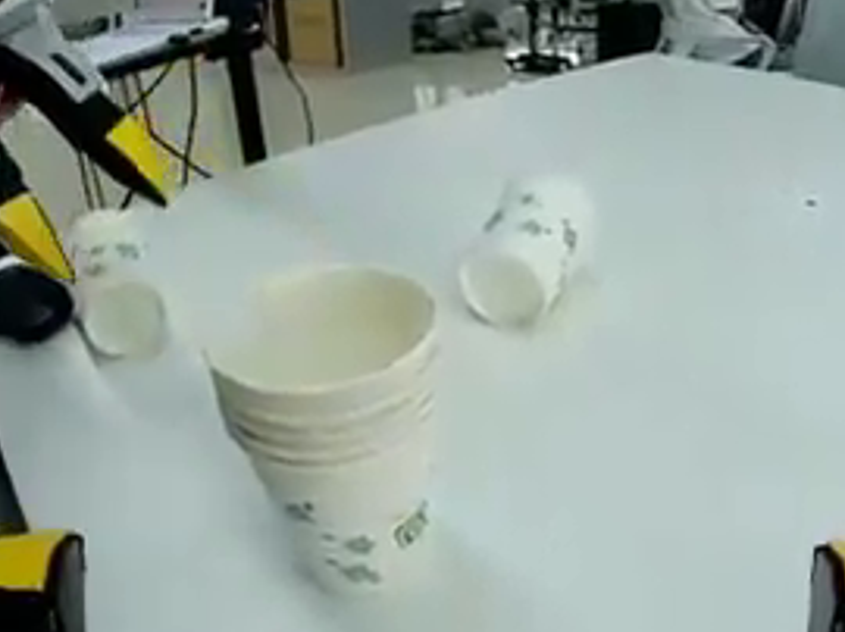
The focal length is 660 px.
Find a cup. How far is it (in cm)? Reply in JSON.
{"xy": [539, 239], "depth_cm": 37.2}
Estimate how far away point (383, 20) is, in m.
4.890
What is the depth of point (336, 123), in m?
3.587
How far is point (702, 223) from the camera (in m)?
0.499
